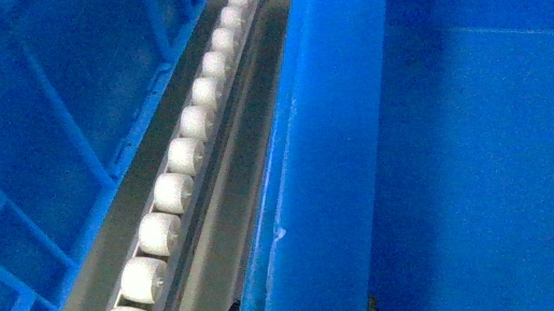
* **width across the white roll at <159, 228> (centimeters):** 3
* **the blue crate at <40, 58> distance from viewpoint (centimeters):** 22
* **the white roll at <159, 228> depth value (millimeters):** 302
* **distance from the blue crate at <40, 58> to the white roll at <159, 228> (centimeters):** 13
